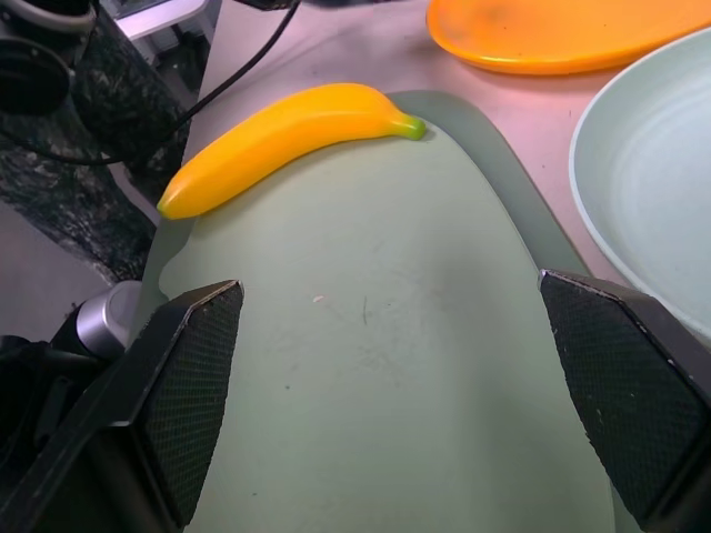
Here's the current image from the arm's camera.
Input: How much depth separates point (540, 469) from point (152, 299)? (in mm) Use a full sentence.
Output: The distance from the camera to point (152, 299) minus the distance to point (540, 469) comes out to 111 mm.
Input: How far back from the lens is point (123, 36)? (in mm) Use a full sentence.
Output: Point (123, 36) sits 695 mm from the camera.
Input: How far is point (152, 483) from me, looking through this camera? (in mm) Use a full sentence.
Output: In camera coordinates, point (152, 483) has a depth of 61 mm.
Input: What's the camera depth reading for point (644, 479)? (in mm) Use a full sentence.
Output: The camera sees point (644, 479) at a depth of 66 mm.
